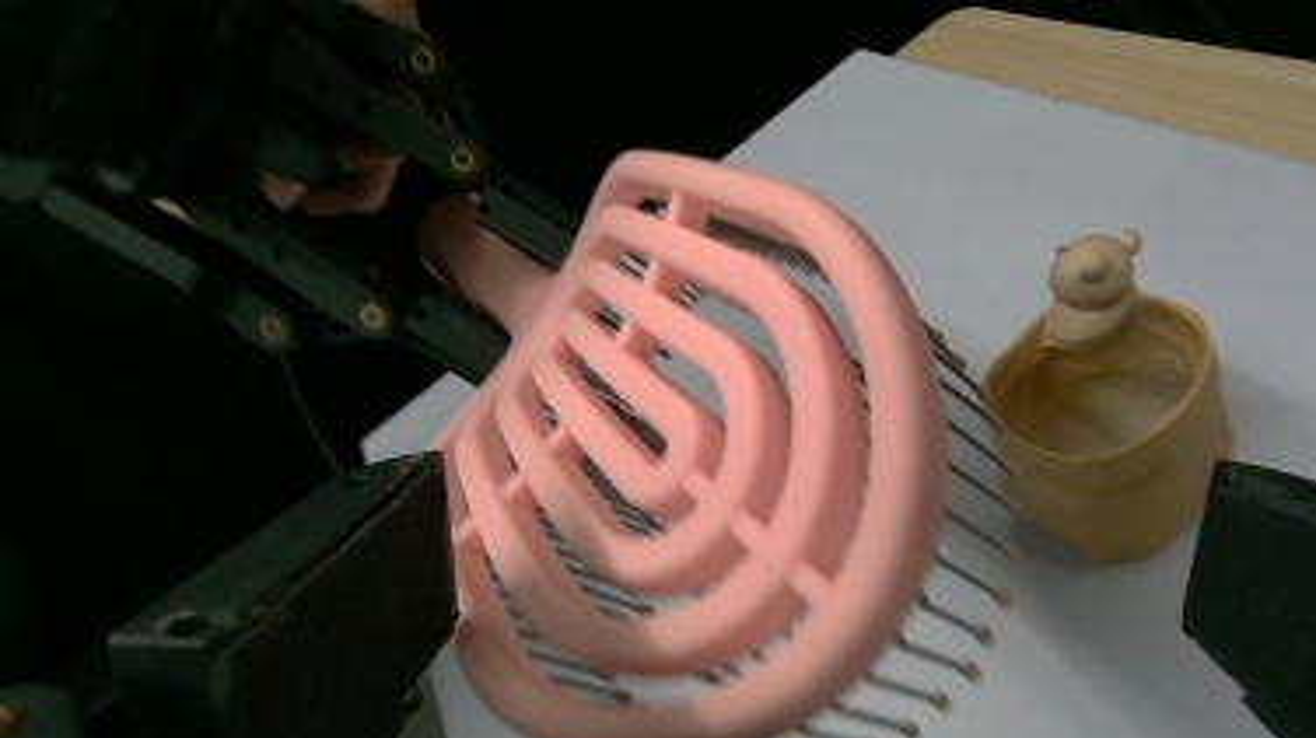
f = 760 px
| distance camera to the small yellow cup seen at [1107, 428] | 12.0 inches |
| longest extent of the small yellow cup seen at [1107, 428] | 4.6 inches |
